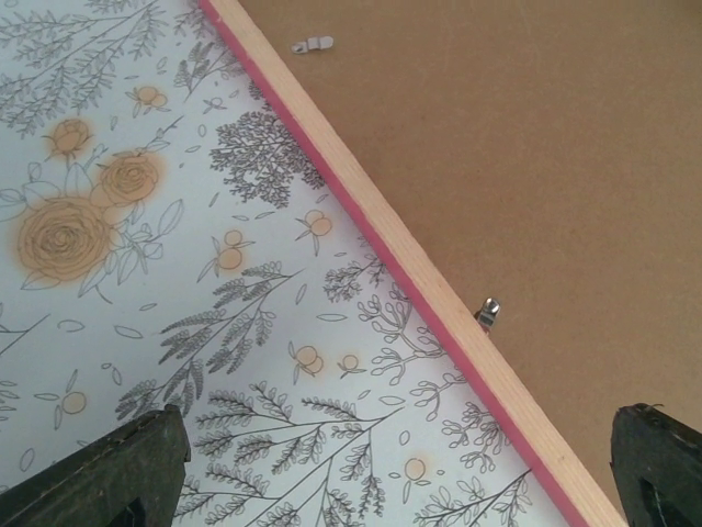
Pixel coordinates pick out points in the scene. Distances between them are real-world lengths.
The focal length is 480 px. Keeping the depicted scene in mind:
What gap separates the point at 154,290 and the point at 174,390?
0.048 metres

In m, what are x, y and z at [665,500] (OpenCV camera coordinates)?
(0.052, 0.039, 0.074)

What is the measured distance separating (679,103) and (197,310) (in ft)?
0.985

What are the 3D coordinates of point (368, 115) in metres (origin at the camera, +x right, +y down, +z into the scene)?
(0.010, -0.080, 0.257)

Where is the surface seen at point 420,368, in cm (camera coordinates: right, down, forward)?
(3.3, 5.0, 22.4)

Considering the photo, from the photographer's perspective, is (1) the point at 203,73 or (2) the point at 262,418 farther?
(1) the point at 203,73

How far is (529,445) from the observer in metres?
0.202

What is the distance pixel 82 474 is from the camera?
7.0 centimetres

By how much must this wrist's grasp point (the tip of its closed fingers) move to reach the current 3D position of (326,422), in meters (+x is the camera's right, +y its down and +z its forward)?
(-0.020, 0.036, 0.118)

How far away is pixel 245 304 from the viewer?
0.751ft

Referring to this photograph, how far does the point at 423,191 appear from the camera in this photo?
0.799 ft

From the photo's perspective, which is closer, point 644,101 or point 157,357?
point 157,357

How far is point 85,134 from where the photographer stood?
254 mm

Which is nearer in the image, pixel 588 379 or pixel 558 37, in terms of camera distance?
pixel 588 379

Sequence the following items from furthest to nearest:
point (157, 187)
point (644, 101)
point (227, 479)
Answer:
point (644, 101), point (157, 187), point (227, 479)

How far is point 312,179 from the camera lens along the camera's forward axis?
25.5 centimetres

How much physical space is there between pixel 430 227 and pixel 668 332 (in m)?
0.131

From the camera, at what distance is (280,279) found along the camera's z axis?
234mm

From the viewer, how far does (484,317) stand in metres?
0.223

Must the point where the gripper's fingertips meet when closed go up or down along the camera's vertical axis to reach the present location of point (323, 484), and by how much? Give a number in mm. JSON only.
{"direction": "down", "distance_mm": 60}

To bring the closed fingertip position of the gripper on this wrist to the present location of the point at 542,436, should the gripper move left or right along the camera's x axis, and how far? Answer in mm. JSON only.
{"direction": "right", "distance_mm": 75}

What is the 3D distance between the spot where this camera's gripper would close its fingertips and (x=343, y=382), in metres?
0.127

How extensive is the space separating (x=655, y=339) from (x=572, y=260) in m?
0.056

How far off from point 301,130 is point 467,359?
141 mm

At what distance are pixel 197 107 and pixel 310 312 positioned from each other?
131mm

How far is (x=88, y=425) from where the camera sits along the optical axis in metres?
0.207

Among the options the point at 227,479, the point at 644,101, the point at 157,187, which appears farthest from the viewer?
the point at 644,101
